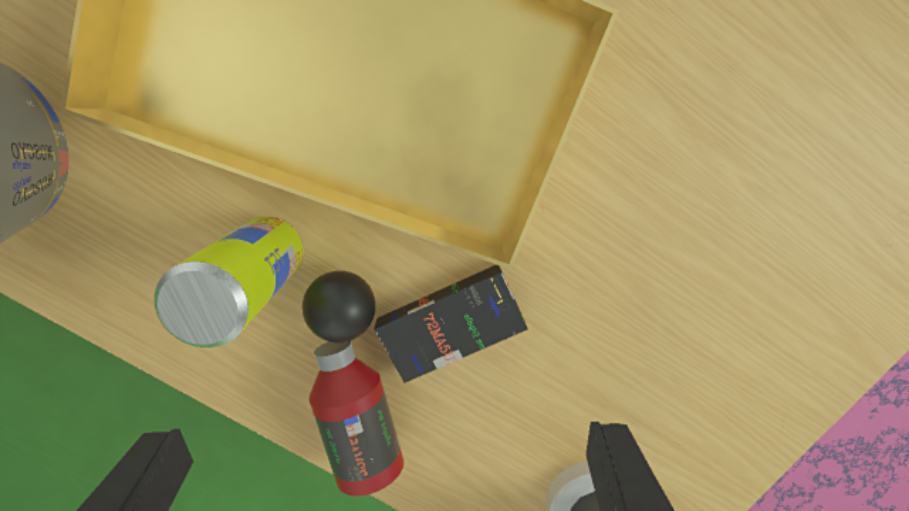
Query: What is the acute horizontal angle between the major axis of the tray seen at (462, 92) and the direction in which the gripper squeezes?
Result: 22°
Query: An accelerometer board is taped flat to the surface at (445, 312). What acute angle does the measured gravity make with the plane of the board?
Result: 90°
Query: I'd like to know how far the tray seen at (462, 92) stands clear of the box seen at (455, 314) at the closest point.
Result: 1 centimetre
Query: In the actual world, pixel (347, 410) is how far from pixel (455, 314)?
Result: 11 centimetres
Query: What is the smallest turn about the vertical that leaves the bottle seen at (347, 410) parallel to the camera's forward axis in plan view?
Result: 7°
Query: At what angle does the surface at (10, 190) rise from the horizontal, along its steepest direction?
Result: 82°
